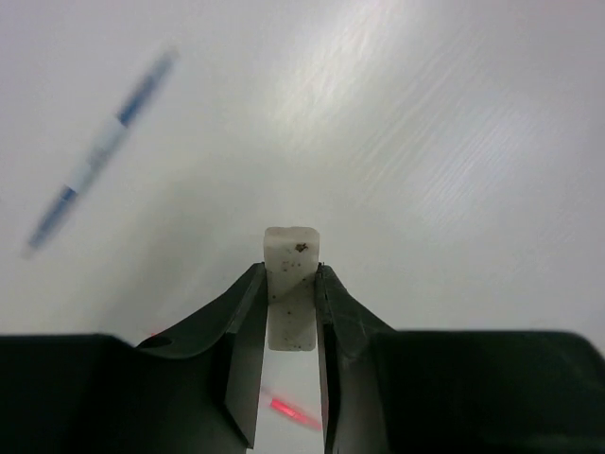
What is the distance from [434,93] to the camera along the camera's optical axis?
236 millimetres

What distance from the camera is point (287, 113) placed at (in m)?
0.227

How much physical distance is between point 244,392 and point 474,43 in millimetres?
243

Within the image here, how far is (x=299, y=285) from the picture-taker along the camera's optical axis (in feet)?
0.462

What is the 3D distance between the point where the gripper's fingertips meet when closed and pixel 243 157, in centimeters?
10.6

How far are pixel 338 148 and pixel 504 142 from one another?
0.373 feet

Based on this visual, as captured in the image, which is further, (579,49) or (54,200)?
(579,49)

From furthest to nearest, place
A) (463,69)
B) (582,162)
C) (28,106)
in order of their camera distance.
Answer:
(582,162), (463,69), (28,106)

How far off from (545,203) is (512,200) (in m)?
0.026

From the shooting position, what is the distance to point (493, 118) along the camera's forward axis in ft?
0.799

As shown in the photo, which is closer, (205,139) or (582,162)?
(205,139)

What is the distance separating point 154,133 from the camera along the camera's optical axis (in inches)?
8.67

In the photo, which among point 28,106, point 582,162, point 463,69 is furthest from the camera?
point 582,162

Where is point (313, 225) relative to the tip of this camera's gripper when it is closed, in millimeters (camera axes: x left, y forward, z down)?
(-11, 94, -20)

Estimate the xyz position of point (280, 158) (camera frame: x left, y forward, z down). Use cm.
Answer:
(1.6, 23.2, -4.3)

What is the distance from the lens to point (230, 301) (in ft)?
0.338

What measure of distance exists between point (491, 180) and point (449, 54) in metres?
0.087

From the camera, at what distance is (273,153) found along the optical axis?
23.1 cm

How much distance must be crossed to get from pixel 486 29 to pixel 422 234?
5.34 inches

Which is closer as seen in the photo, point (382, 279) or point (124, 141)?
point (124, 141)

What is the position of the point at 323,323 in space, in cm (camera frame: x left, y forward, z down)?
(-0.4, 8.9, 2.3)

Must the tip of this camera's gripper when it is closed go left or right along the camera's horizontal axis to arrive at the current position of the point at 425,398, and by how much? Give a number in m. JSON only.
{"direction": "right", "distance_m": 0.016}

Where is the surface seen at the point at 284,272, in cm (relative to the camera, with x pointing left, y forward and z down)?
(0.8, 13.8, 1.7)

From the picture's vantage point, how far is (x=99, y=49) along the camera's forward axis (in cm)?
20.8

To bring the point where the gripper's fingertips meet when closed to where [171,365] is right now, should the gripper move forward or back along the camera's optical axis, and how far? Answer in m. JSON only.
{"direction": "back", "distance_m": 0.102}

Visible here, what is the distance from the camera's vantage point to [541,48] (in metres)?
0.238

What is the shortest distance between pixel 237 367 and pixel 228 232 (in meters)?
0.156
